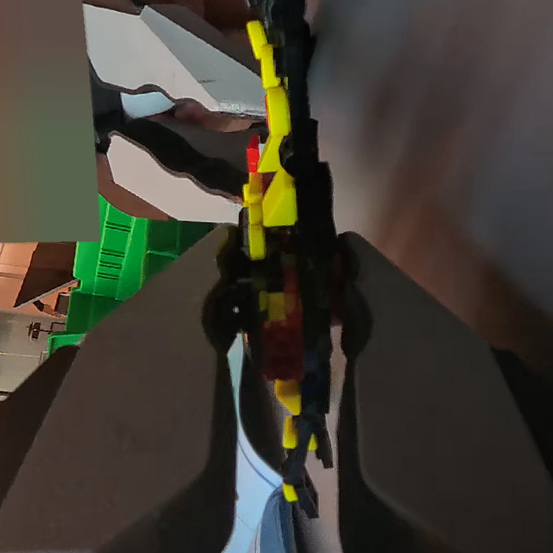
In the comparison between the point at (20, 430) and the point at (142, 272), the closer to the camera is the point at (20, 430).
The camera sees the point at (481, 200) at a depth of 13 centimetres.
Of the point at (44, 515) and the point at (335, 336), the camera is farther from the point at (335, 336).
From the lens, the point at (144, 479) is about 7 centimetres away.
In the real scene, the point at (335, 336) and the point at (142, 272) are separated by 23 centimetres, point to point.
